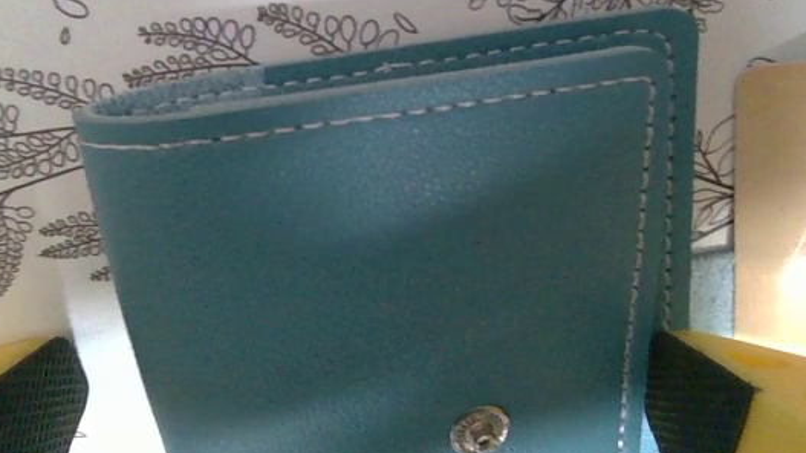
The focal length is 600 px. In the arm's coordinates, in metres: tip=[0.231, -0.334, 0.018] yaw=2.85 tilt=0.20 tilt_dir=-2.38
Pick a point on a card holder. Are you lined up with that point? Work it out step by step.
Card holder: at (370, 247)
Going straight down, the gripper lands at: (359, 363)
Gap right in the image ≈ 0.000 m
Gap up in the image ≈ 0.026 m
Image right, in the arm's axes = (cos(yaw), sin(yaw)) = (cos(2.85), sin(2.85)) = (-0.958, 0.287)
Image up, in the arm's axes = (-sin(yaw), cos(yaw)) = (-0.287, -0.958)
Move = gap right × image right + gap up × image up = 0.000 × (-0.958, 0.287) + 0.026 × (-0.287, -0.958) = (-0.007, -0.025) m
Target = tip + move = (0.231, -0.334) + (-0.007, -0.025) = (0.224, -0.359) m
Distance to move = √((-0.007)² + (-0.025)²) = 0.026 m
Lined up (within 0.02 m)? 0.026 ≥ 0.02, so no
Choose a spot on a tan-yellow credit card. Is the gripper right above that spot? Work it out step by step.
Tan-yellow credit card: at (782, 204)
Going straight down, the gripper lands at: (359, 363)
Gap right in the image ≈ 0.069 m
Gap up in the image ≈ 0.022 m
Image right, in the arm's axes = (cos(yaw), sin(yaw)) = (cos(2.85), sin(2.85)) = (-0.958, 0.287)
Image up, in the arm's axes = (-sin(yaw), cos(yaw)) = (-0.287, -0.958)
Move = gap right × image right + gap up × image up = 0.069 × (-0.958, 0.287) + 0.022 × (-0.287, -0.958) = (-0.072, -0.001) m
Target = tip + move = (0.231, -0.334) + (-0.072, -0.001) = (0.159, -0.335) m
Distance to move = √((-0.072)² + (-0.001)²) = 0.072 m
Lined up (within 0.02 m)? 0.072 ≥ 0.02, so no
